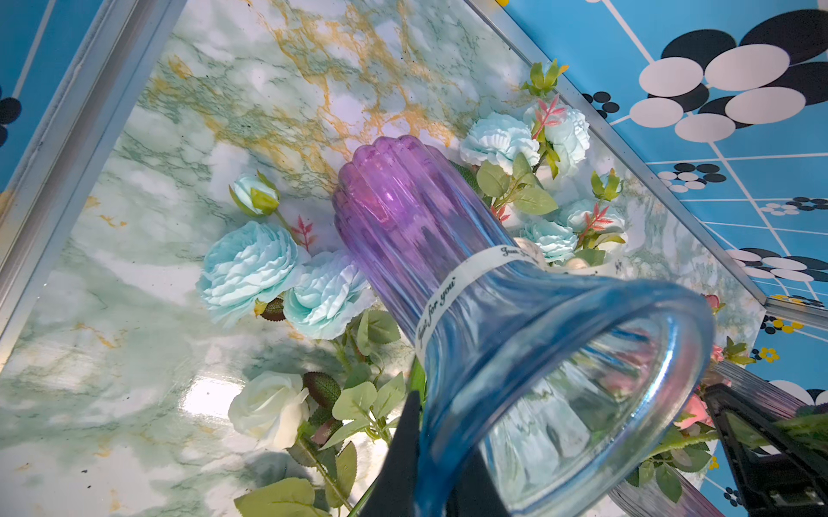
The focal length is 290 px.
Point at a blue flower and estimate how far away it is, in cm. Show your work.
Pixel: (254, 263)
Opposite edges: (227, 233), (269, 301)
Apparent size = √((269 − 227)² + (301 − 233)²) = 80 px
Actual size ≈ 5.7 cm
Depth = focal length × actual size / apparent size = 290 × 5.7 / 80 = 20.7 cm
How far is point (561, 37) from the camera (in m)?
0.330
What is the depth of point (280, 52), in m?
0.227
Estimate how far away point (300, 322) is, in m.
0.205
